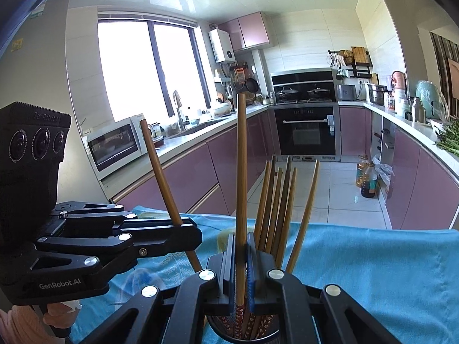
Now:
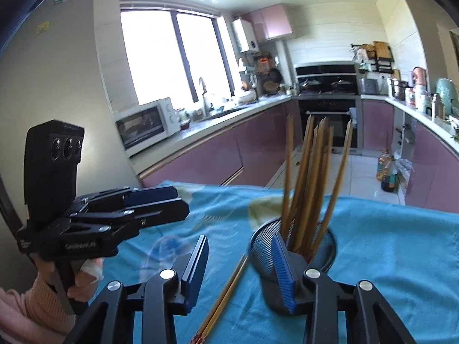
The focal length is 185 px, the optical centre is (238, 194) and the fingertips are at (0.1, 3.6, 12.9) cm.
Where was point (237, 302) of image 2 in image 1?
[207, 341]
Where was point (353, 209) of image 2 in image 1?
[327, 239]
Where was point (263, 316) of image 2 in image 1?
out of view
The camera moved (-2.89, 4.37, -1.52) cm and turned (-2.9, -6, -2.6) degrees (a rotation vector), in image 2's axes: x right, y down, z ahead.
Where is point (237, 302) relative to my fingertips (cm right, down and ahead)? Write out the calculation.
Match in image 1: (207, 341)
Lens distortion: too large to triangulate
Estimated depth: about 21.9 cm
Right of the camera: about -0.2 cm
Down from the camera: about 14.7 cm
From the fingertips = (right, down, depth) - fingertips = (-0.2, 14.7, 21.9) - (0.1, 3.6, 12.9) = (-0.3, 11.1, 9.0) cm
Between the fingers? no
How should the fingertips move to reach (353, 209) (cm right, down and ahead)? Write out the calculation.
Match in image 1: (327, 239)
Lens distortion: too large to triangulate
Estimated depth: about 29.0 cm
Right of the camera: about 21.1 cm
Down from the camera: about 2.8 cm
From the fingertips = (right, down, depth) - fingertips = (21.1, 2.8, 29.0) - (0.1, 3.6, 12.9) = (21.0, -0.8, 16.1) cm
Between the fingers? no
